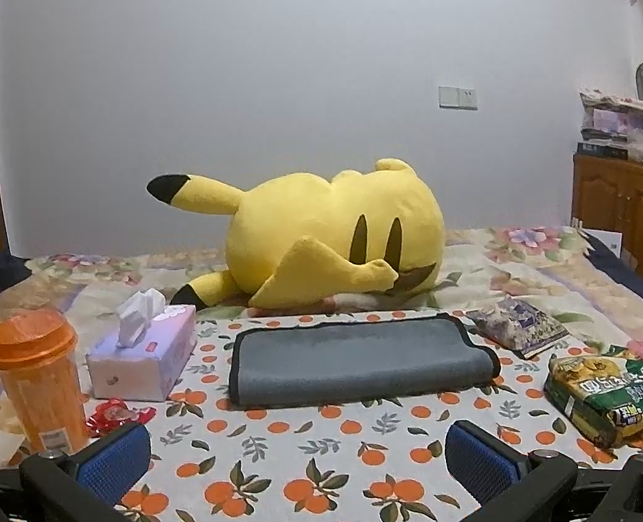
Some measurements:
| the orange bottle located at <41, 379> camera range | 31.1 cm. |
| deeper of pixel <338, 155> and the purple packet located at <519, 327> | Pixel <338, 155>. |
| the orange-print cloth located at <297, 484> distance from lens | 34.8 cm. |
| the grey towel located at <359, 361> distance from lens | 52.6 cm. |
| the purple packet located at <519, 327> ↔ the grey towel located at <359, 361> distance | 23.9 cm. |
